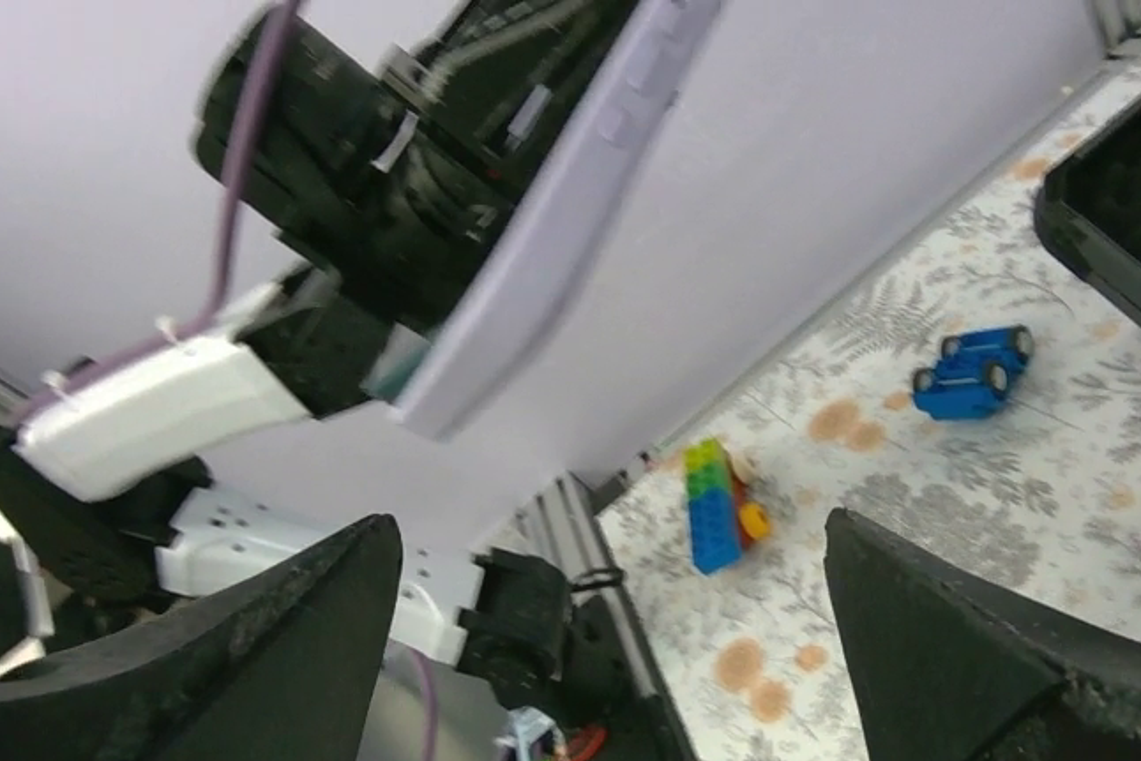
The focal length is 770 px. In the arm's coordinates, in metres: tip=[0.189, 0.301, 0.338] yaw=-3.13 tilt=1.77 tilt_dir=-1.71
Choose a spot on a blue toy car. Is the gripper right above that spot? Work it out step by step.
Blue toy car: pixel (963, 389)
Going straight down, the gripper lands at: (610, 526)
Offset right in the picture ~ 0.073 m
Offset up in the picture ~ 0.318 m
Picture right, in the arm's axes = (cos(yaw), sin(yaw)) = (cos(-3.13), sin(-3.13)) = (-1.000, -0.012)
Picture up, in the arm's axes = (-sin(yaw), cos(yaw)) = (0.012, -1.000)
Move = offset right * picture right + offset up * picture up = 0.073 * (-1.000, -0.012) + 0.318 * (0.012, -1.000) = (-0.069, -0.319) m
Target = tip + move = (0.189, 0.301) + (-0.069, -0.319) = (0.120, -0.018) m
Distance to move = sqrt((-0.069)**2 + (-0.319)**2) = 0.326 m
Lined up (within 0.02 m)? 0.326 >= 0.02, so no
